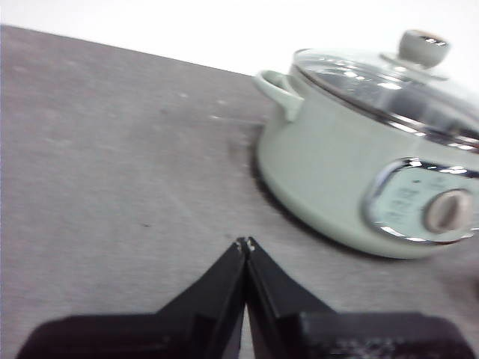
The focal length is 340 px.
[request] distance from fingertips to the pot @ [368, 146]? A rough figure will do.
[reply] 19 cm.
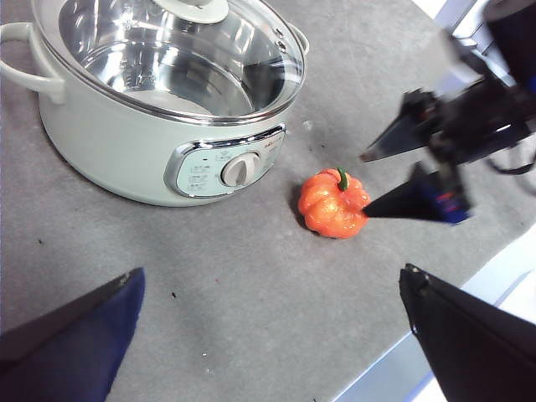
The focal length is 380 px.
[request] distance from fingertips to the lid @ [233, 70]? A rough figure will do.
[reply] 38 cm.
